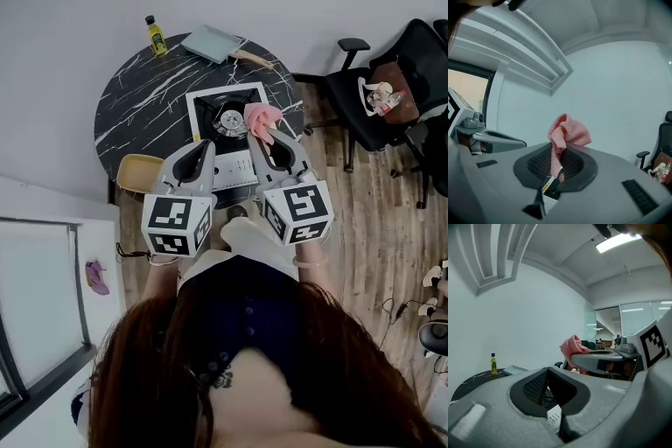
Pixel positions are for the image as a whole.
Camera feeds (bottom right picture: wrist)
pixel (494, 337) distance from viewpoint - 64 cm
the cloth at (572, 348) depth value - 15 cm
pixel (600, 319) camera distance - 366 cm
nearer to lens (pixel (531, 293) / pixel (545, 279)) - Pixel (531, 293)
pixel (556, 349) depth value - 134 cm
pixel (513, 351) observed depth - 81 cm
Euclidean pixel (531, 293)–the cloth at (572, 348) - 123 cm
